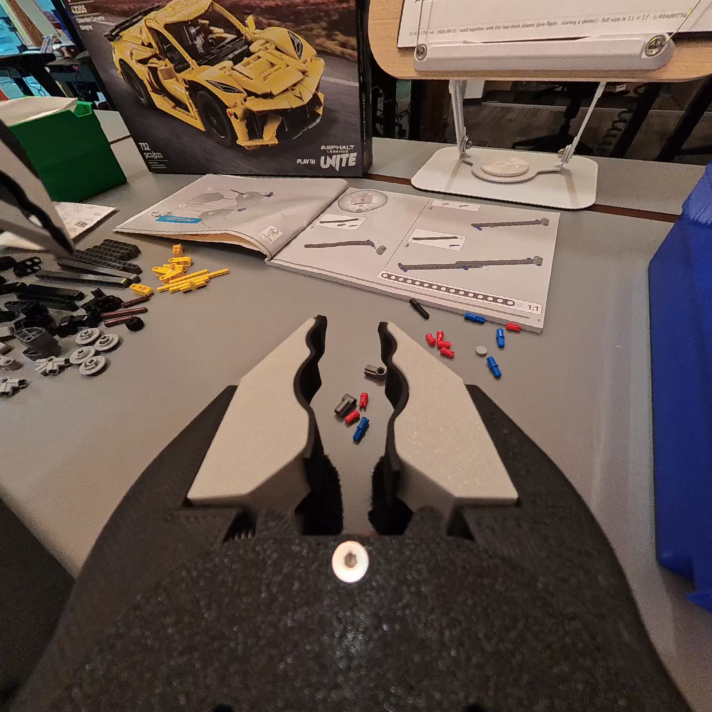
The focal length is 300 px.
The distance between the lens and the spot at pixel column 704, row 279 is 7 in.
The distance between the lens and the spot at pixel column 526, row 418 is 8 in.
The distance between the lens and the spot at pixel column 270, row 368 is 4 in.
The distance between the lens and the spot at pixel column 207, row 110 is 17 in.
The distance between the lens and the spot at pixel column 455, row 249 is 12 in.
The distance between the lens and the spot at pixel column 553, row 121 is 95 in.
